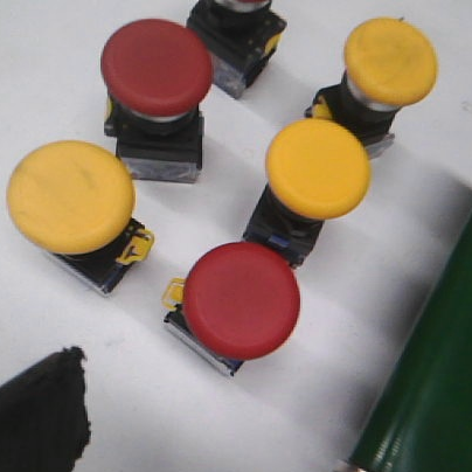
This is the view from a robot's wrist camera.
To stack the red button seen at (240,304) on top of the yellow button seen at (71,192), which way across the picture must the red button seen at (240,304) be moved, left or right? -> left
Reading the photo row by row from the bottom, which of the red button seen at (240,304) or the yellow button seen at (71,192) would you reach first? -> the red button
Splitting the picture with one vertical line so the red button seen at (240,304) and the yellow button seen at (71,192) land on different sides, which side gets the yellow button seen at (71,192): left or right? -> left
